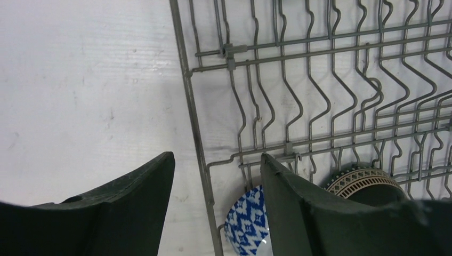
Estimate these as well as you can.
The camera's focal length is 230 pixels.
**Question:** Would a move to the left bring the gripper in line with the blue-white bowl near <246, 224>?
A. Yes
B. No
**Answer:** B

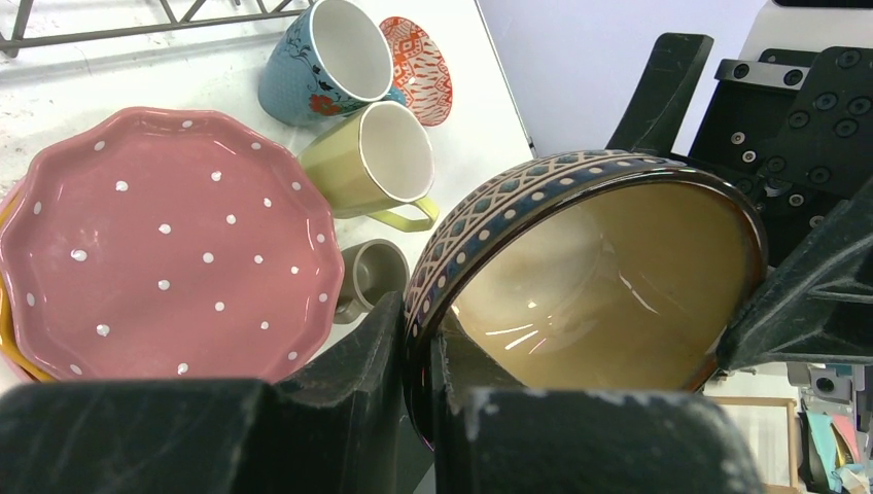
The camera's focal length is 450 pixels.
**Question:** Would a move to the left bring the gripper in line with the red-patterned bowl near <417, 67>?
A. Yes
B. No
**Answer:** A

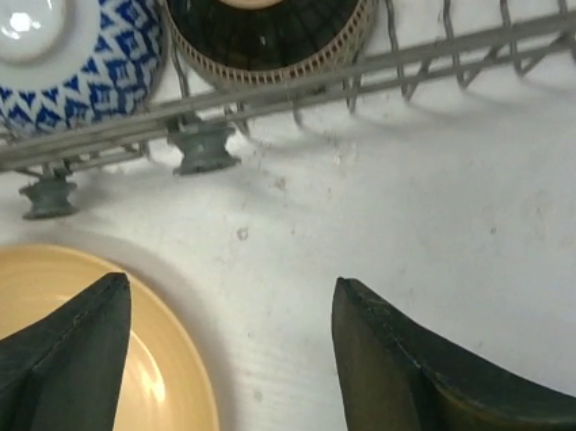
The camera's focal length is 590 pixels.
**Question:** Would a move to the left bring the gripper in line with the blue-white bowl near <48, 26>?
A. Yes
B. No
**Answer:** A

